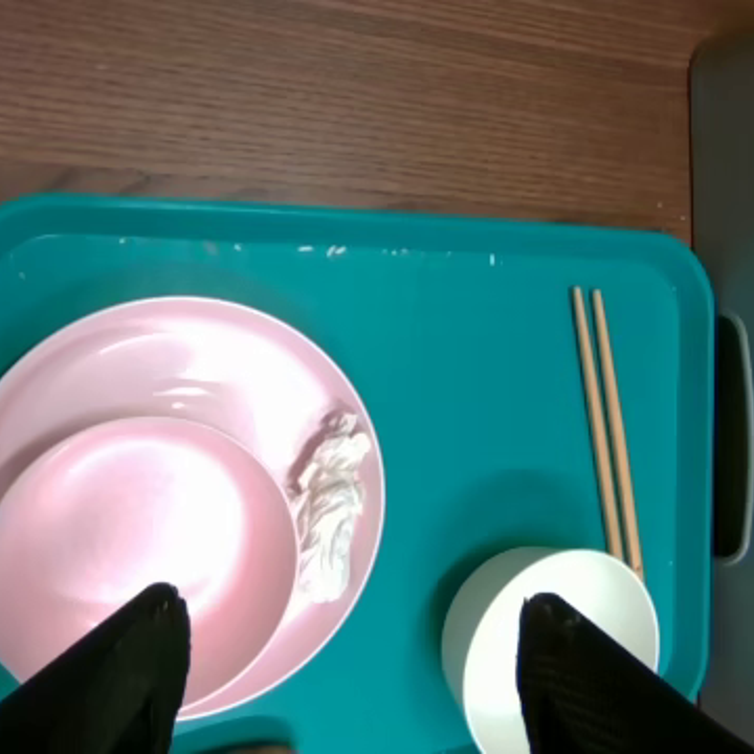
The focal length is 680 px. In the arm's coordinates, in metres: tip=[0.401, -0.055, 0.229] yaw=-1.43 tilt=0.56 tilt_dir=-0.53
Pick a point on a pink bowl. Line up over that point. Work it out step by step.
Pink bowl: pixel (147, 503)
Going straight down, the gripper lands at: (170, 441)
Offset right in the image ~ -0.009 m
Offset up in the image ~ -0.028 m
Image right, in the arm's axes = (cos(yaw), sin(yaw)) = (cos(-1.43), sin(-1.43)) = (0.140, -0.990)
Image up, in the arm's axes = (-sin(yaw), cos(yaw)) = (0.990, 0.140)
Move = offset right * image right + offset up * image up = -0.009 * (0.140, -0.990) + (-0.028) * (0.990, 0.140) = (-0.029, 0.005) m
Goal = tip + move = (0.401, -0.055) + (-0.029, 0.005) = (0.372, -0.050) m
Distance to move = sqrt((-0.029)**2 + 0.005**2) = 0.029 m
Lined up before the move (within 0.02 m)? 0.029 >= 0.02, so no
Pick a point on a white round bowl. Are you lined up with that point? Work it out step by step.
White round bowl: pixel (579, 574)
Going straight down, the gripper lands at: (170, 441)
Offset right in the image ~ 0.196 m
Offset up in the image ~ -0.069 m
Image right, in the arm's axes = (cos(yaw), sin(yaw)) = (cos(-1.43), sin(-1.43)) = (0.140, -0.990)
Image up, in the arm's axes = (-sin(yaw), cos(yaw)) = (0.990, 0.140)
Move = offset right * image right + offset up * image up = 0.196 * (0.140, -0.990) + (-0.069) * (0.990, 0.140) = (-0.041, -0.204) m
Goal = tip + move = (0.401, -0.055) + (-0.041, -0.204) = (0.360, -0.259) m
Distance to move = sqrt((-0.041)**2 + (-0.204)**2) = 0.208 m
Lined up (within 0.02 m)? 0.208 >= 0.02, so no
